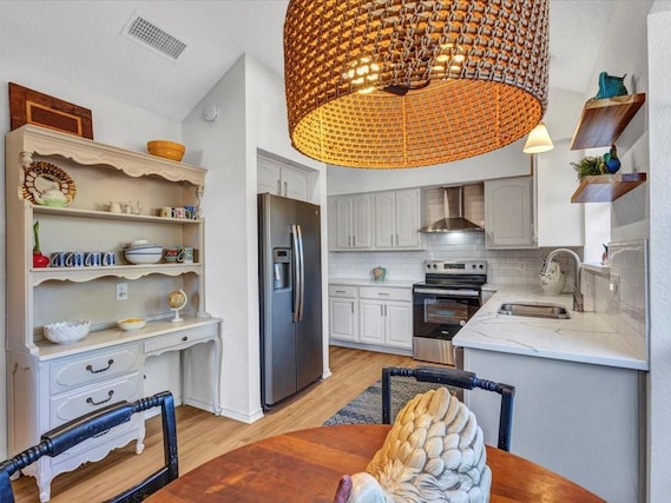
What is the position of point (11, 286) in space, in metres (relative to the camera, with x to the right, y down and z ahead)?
(-1.92, 0.21, 2.12)

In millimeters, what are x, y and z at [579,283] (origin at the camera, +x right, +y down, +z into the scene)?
(1797, 235, 2658)

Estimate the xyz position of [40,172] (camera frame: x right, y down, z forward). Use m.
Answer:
(-1.86, -0.50, 2.25)

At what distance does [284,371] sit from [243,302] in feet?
2.37

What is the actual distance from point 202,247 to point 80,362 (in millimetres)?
1176

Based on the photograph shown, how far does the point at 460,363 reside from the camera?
185cm

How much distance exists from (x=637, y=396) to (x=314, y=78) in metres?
1.72

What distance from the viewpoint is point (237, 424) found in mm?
2736

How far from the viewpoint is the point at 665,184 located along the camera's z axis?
1.37 m

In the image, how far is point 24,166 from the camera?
6.69 ft

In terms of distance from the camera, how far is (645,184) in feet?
4.80

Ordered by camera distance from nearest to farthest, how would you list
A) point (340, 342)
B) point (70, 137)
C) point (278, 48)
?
point (70, 137) → point (278, 48) → point (340, 342)

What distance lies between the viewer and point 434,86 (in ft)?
3.15

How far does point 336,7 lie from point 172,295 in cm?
265

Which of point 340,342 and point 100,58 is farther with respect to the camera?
point 340,342

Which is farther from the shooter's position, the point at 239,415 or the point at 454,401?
the point at 239,415

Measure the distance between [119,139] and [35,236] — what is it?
0.97 metres

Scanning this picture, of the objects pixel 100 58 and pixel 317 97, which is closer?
pixel 317 97

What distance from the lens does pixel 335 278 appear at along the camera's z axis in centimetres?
532

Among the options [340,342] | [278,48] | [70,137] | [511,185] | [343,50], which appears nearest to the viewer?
[343,50]

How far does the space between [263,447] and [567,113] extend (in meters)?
3.47

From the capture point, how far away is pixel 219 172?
2942mm

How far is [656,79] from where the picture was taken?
1380mm
